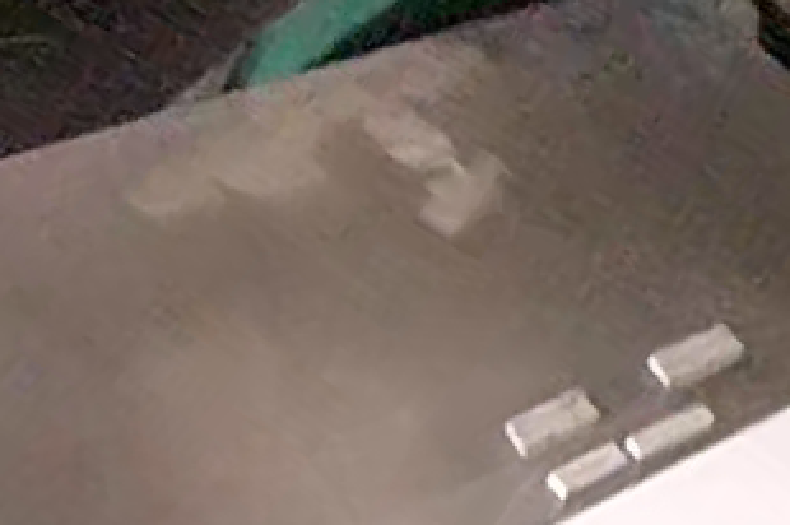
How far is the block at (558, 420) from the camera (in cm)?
78.1
